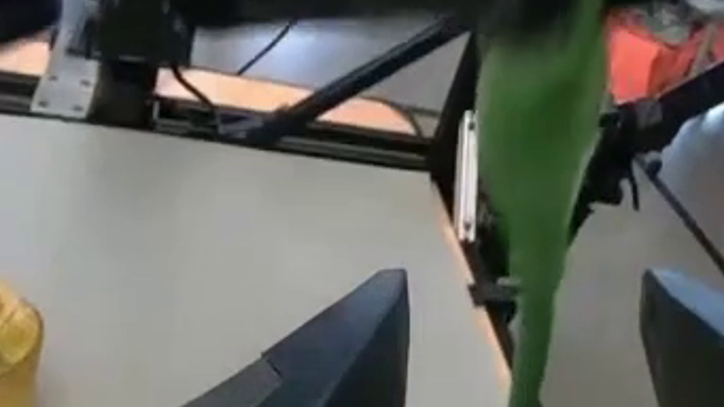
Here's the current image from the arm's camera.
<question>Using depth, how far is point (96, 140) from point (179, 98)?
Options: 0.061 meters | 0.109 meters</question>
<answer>0.109 meters</answer>
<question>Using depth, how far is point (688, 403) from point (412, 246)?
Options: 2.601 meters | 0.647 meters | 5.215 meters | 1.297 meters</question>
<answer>0.647 meters</answer>
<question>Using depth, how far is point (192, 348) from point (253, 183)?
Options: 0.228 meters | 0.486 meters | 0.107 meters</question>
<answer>0.228 meters</answer>
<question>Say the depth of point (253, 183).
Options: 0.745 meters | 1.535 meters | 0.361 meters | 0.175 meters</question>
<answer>0.745 meters</answer>
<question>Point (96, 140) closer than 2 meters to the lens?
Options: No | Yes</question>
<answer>Yes</answer>
